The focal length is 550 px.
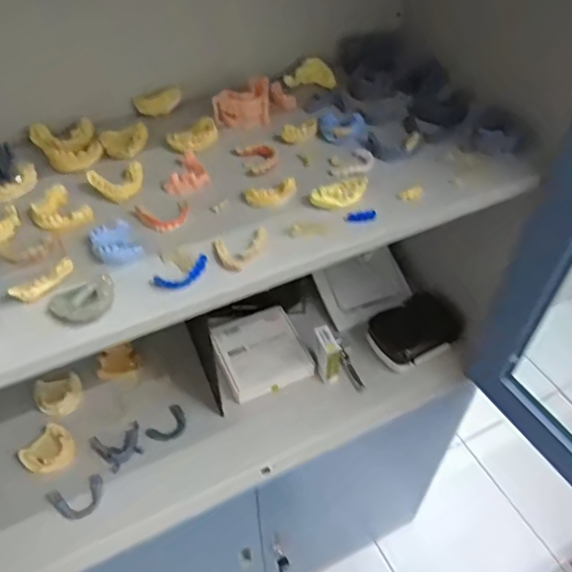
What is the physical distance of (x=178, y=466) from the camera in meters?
0.837

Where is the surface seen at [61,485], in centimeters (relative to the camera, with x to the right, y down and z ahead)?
(-32.1, 28.6, 77.6)

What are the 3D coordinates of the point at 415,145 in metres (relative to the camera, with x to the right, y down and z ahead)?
(0.160, -0.173, 0.676)

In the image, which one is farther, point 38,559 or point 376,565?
point 376,565

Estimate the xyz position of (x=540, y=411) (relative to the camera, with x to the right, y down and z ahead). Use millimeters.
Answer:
(381, 187, 815)

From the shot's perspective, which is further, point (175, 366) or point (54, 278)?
point (175, 366)

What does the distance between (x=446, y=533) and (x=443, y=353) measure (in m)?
0.680

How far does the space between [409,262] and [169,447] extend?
52.4cm

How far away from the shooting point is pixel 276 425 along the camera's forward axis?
872mm

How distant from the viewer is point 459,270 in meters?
0.939

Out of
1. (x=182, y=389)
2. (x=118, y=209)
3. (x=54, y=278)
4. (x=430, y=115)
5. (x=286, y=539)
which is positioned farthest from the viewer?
(x=286, y=539)

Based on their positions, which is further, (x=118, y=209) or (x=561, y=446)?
(x=561, y=446)

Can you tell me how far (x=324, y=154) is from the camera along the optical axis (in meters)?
0.675

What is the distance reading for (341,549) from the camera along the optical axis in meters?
1.340

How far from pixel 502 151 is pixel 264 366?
475 mm

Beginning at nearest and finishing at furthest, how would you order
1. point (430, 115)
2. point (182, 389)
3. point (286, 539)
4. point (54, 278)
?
point (54, 278) → point (430, 115) → point (182, 389) → point (286, 539)

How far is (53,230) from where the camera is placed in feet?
1.893

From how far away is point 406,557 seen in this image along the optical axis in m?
1.345

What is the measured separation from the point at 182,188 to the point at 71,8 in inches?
16.63

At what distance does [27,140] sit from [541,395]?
5.165 ft

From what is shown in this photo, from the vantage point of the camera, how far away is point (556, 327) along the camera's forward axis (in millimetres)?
1801

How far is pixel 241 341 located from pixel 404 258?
1.095 feet

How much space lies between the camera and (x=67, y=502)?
0.764 meters
